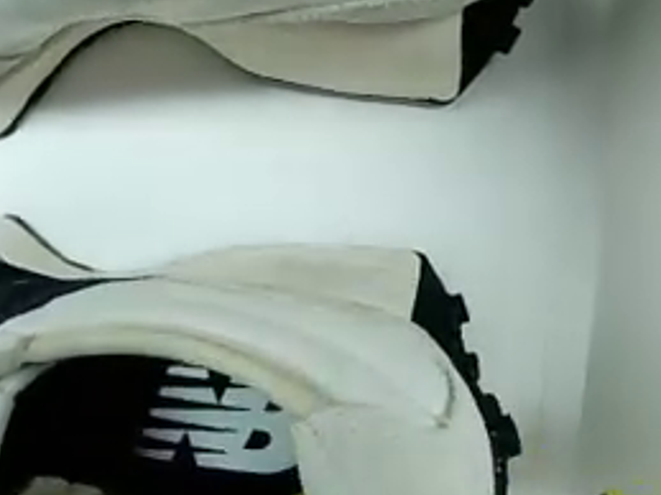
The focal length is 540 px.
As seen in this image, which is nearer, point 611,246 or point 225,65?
point 611,246

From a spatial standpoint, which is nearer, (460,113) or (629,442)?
(629,442)

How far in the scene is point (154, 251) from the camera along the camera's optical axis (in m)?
0.177

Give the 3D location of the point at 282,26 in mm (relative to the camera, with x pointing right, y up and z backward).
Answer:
(-16, 60, -139)

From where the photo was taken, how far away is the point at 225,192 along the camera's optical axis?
0.570ft

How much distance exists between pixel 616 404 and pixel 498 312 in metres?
0.048

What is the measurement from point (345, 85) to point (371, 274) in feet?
0.195

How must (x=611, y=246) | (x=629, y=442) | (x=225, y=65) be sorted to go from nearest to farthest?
(x=629, y=442) < (x=611, y=246) < (x=225, y=65)

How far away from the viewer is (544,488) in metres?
0.167

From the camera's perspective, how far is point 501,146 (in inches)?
6.41

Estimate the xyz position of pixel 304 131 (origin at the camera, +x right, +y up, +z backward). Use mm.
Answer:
(-9, 37, -170)

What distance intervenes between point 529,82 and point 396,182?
54 mm

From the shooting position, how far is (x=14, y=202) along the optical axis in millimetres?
184

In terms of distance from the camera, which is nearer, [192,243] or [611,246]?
[611,246]

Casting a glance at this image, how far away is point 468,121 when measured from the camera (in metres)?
0.164

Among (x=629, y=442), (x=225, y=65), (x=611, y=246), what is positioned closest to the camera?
(x=629, y=442)

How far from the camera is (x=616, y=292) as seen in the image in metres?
0.146

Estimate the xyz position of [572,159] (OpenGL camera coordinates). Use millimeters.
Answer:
(77, 30, -160)

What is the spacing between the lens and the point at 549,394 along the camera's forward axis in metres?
0.164

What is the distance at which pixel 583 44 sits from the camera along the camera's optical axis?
157 millimetres

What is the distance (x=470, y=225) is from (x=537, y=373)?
0.178 feet

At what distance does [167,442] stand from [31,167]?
116mm

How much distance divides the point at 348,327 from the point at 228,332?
23 mm
